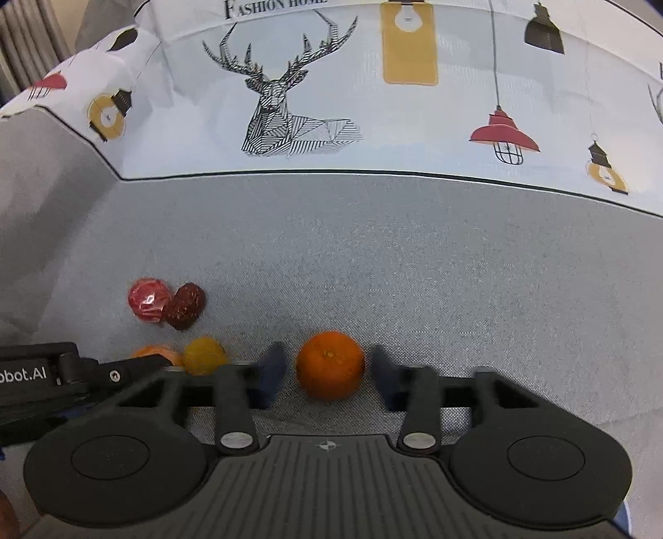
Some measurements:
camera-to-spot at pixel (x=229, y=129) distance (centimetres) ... 31
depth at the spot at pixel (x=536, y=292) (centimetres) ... 18
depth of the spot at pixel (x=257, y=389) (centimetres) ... 9
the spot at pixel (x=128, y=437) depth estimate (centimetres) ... 5
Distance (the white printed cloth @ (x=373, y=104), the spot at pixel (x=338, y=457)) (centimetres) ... 32
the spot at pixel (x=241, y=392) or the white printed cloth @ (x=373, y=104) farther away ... white printed cloth @ (x=373, y=104)
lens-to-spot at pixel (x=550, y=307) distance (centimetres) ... 17
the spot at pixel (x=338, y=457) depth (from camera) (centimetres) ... 5
